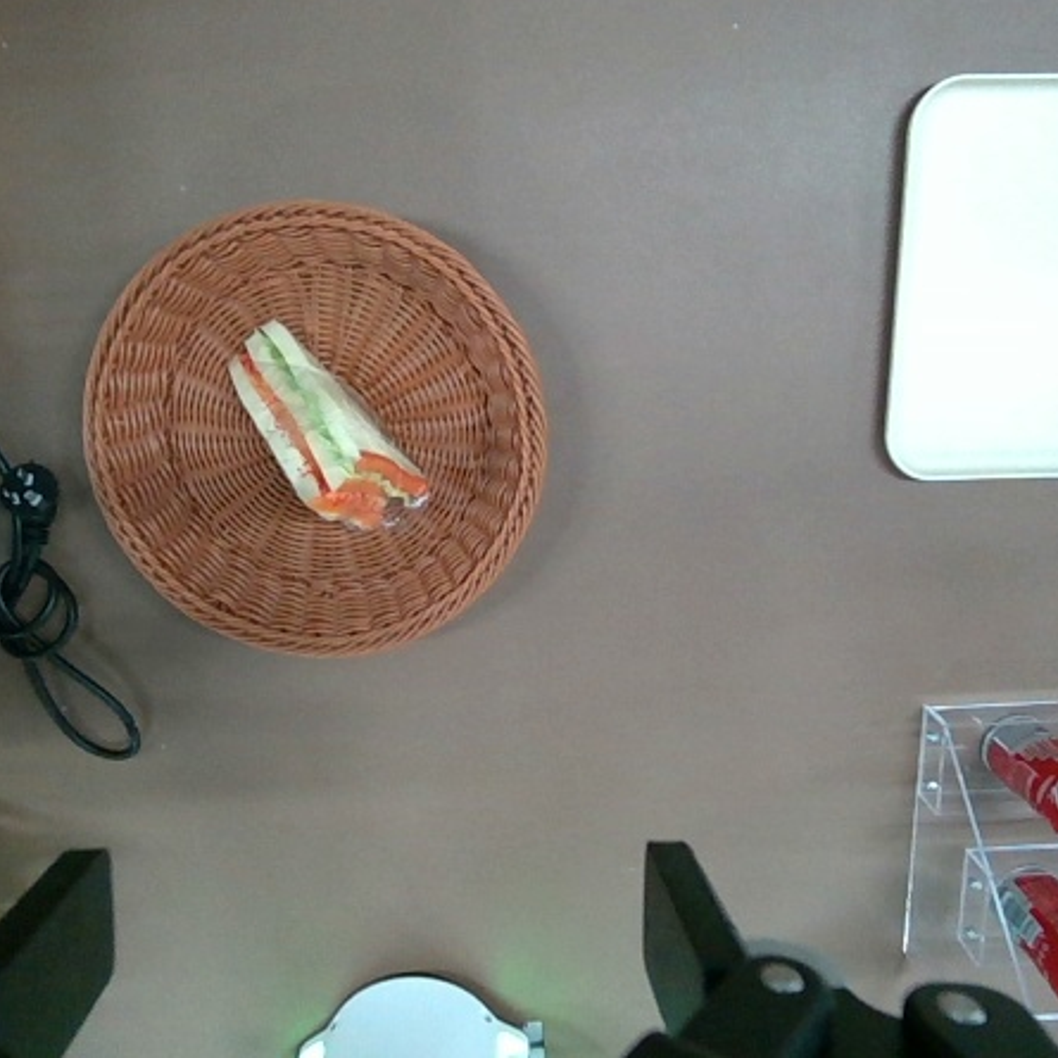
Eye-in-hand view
Input: Would you say the round basket at (386, 303) is wider than 10 cm? (yes/no)
Output: Yes
Input: camera to the round basket at (386, 303) distance pls
Roughly is fine. Reply in plain English.
Output: From the lens, the round basket at (386, 303) is about 60 cm away.
